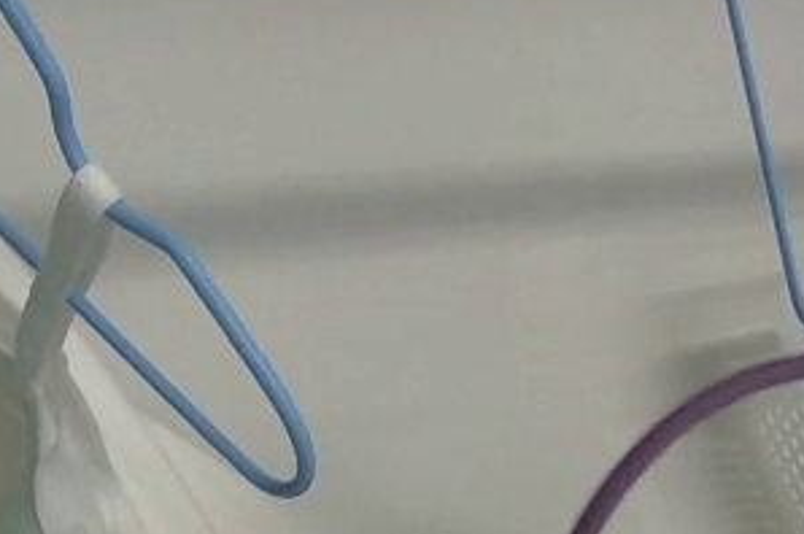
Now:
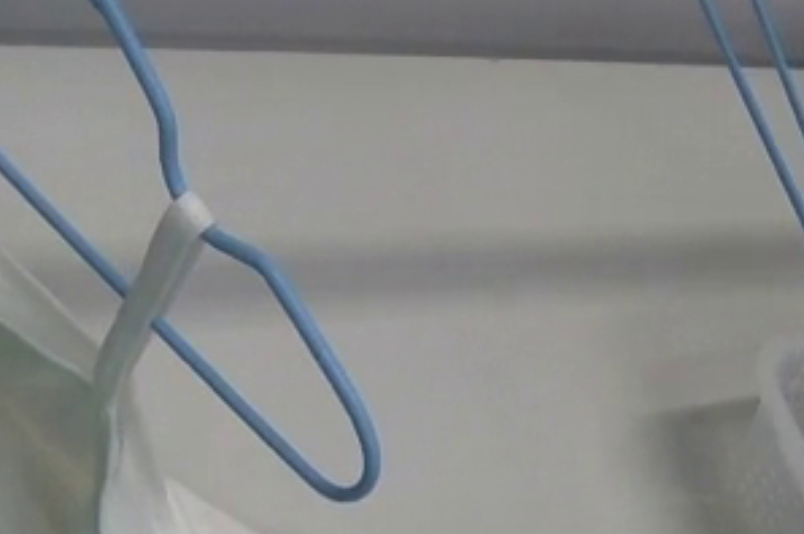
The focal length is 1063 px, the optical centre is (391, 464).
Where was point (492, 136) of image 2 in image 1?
[495, 59]
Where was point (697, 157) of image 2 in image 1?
[715, 74]
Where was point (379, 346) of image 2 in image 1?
[377, 290]
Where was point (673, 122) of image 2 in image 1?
[689, 37]
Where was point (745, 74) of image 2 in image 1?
out of view
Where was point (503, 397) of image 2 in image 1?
[509, 340]
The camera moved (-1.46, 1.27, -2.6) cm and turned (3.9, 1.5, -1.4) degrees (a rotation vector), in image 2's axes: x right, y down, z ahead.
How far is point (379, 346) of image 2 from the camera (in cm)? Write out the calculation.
Match in image 1: (377, 290)
Lens distortion: small
With the camera's turn undone = (377, 290) rotated by (-3.9, -1.5, 1.4) degrees = (353, 363)
Parallax in x = 353 - 379 = -26 px
Pixels from centre = 353 - 391 = -38 px
Depth = (focal length * move right - pixels from centre * move ahead) / parallax = (1063 * (-1.46) - (-38) * (-2.6)) / (-26) = (-1551.98 - 98.8) / (-26) = -1650.78 / (-26) = 63.5 cm
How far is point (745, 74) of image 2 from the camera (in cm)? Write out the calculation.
Match in image 1: out of view, so can't triangulate
Estimated depth: about 89.1 cm
